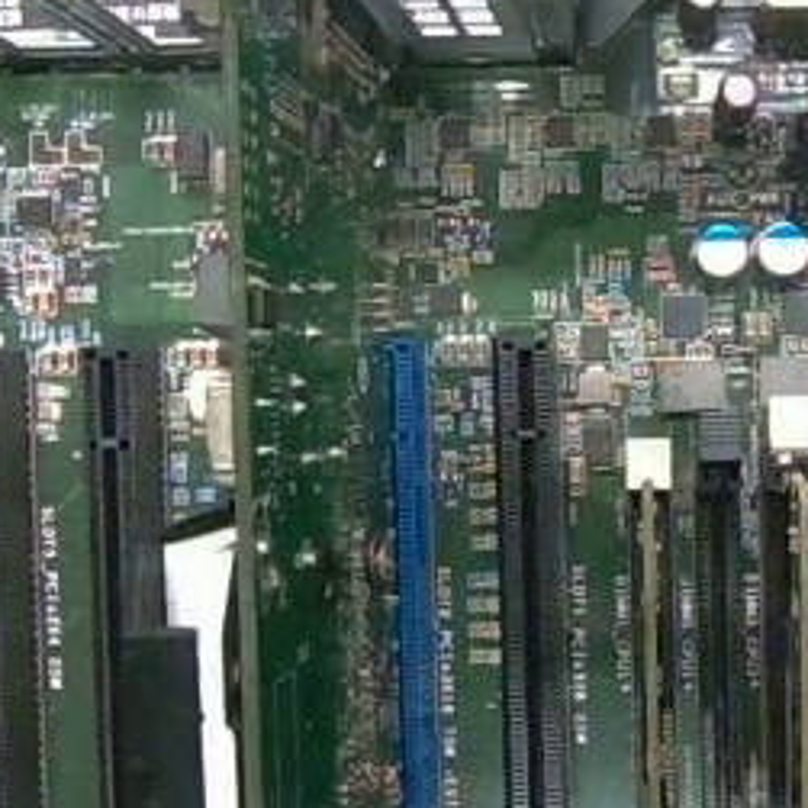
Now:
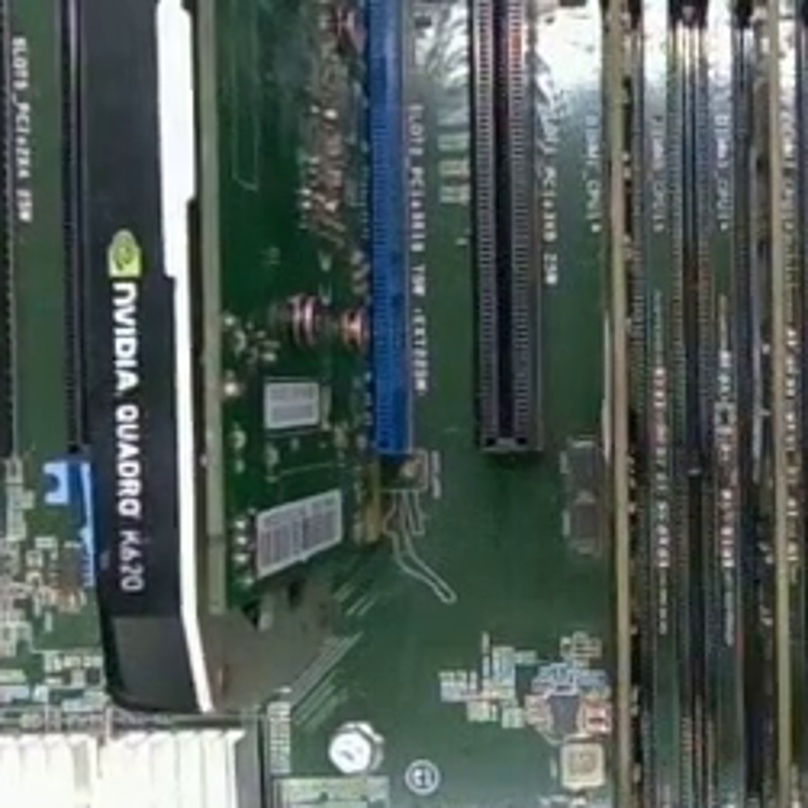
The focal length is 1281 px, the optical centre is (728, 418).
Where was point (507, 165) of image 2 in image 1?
[537, 642]
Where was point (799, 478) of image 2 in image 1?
out of view
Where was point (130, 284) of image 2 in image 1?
out of view
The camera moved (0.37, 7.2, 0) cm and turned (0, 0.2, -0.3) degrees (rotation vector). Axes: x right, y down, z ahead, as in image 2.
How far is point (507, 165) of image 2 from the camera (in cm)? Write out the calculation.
In image 1: (537, 642)
Lens distortion: small
Without the rotation = (537, 642) rotated by (0, -0.2, 0.3) degrees = (531, 641)
Shift in y = 641 - 165 = 476 px
Pixels from centre = 641 - 418 = 223 px
Depth = (focal length · move down - pixels from centre · move ahead) / shift = (1281 · 7.2 - 223 · 0) / 476 = (9223.2 - 0) / 476 = 9223.2 / 476 = 19.4 cm
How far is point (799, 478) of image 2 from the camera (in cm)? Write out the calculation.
In image 1: out of view, so can't triangulate
Depth by eye ≈ 20.0 cm
